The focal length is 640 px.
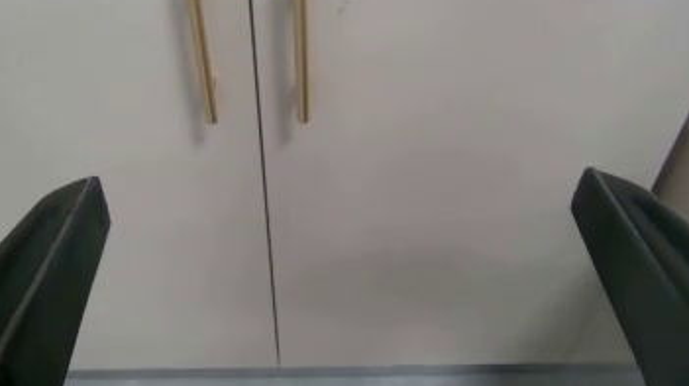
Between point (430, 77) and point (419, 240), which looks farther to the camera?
point (419, 240)

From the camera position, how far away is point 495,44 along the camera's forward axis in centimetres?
55.5

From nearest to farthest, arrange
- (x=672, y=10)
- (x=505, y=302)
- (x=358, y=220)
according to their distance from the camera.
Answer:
1. (x=672, y=10)
2. (x=358, y=220)
3. (x=505, y=302)

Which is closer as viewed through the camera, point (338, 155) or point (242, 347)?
point (338, 155)

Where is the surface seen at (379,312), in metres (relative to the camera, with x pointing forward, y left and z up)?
(0.808, -0.043, -0.150)

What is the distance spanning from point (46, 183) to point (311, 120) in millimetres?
270

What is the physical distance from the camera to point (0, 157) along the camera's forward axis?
0.59 metres

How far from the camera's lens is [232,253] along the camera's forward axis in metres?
0.71

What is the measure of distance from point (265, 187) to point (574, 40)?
0.31 m

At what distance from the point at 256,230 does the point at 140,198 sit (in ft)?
0.41

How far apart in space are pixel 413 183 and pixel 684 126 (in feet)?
0.88

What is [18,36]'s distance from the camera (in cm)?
50.9

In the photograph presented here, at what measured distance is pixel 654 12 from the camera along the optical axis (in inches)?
21.59

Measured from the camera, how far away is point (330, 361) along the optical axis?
0.88m

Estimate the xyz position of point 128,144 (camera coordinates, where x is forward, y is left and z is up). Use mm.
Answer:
(594, 203, 46)

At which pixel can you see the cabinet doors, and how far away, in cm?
(250, 98), 57.1 cm

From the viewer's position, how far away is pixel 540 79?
1.913 ft

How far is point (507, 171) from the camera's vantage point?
658mm
